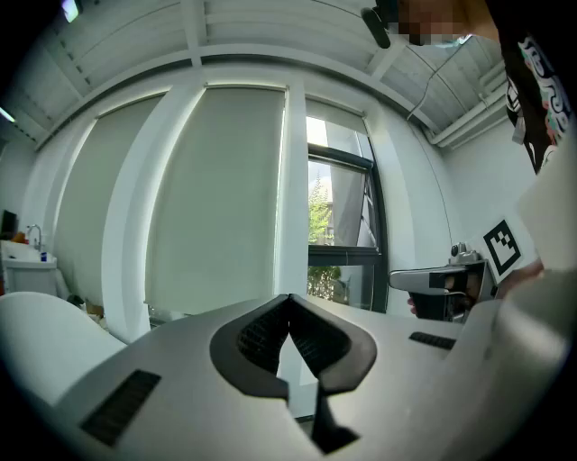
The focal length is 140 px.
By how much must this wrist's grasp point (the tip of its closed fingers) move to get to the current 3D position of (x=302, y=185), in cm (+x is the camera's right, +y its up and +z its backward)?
(5.6, 25.3, -50.6)

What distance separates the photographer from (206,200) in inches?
27.54

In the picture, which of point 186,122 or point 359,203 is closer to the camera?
point 186,122

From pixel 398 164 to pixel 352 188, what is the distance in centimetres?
43.6

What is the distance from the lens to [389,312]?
81.0cm

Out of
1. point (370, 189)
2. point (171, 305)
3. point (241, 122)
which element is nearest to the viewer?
point (171, 305)

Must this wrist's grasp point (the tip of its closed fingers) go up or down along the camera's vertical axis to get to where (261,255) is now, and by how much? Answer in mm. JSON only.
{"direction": "down", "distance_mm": 91}

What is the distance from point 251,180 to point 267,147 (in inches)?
10.65

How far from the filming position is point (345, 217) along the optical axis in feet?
3.569

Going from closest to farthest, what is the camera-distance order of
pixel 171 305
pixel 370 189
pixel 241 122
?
pixel 171 305 < pixel 241 122 < pixel 370 189

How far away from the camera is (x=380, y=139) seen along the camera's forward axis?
0.977 metres

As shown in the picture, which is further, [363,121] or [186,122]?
[363,121]

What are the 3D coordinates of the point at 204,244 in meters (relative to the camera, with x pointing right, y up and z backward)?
(-0.458, -0.086, -0.668)

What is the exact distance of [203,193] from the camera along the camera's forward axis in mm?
700

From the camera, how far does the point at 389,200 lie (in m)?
0.936

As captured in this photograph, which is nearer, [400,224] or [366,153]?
[400,224]

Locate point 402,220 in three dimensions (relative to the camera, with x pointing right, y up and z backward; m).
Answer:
(0.812, 0.061, -0.806)

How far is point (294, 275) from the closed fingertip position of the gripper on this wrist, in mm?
466

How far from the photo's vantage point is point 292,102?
737mm

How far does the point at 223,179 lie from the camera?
734 millimetres

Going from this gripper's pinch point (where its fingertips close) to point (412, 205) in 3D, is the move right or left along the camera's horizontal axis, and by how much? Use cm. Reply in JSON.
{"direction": "right", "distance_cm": 83.8}

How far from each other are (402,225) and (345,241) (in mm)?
447

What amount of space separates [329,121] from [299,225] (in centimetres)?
114.6

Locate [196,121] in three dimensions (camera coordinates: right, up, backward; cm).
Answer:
(-68.3, 80.5, -74.2)

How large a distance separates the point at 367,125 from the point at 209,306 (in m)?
2.042

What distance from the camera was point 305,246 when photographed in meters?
0.572

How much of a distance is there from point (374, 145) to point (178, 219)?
65.96 inches
